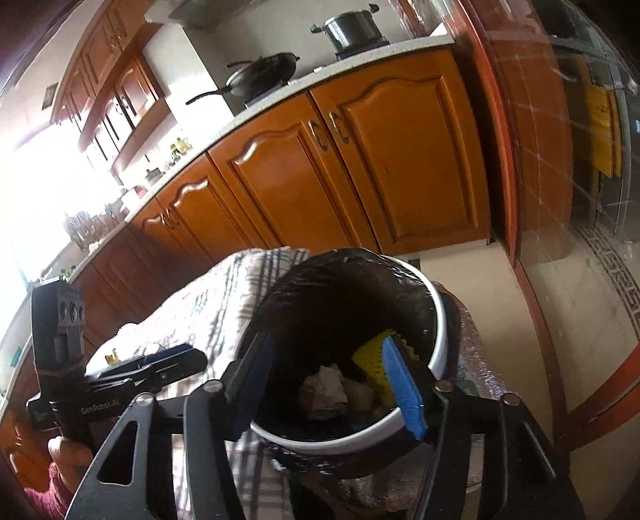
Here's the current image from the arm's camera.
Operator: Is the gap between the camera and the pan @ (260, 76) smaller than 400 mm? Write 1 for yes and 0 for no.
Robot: 0
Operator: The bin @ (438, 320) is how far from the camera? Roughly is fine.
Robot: 17 cm.
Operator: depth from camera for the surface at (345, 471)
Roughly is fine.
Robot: 13 cm.
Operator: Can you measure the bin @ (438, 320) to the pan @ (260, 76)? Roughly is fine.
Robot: 102 cm.
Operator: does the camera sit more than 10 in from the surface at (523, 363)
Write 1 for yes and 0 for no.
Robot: 1
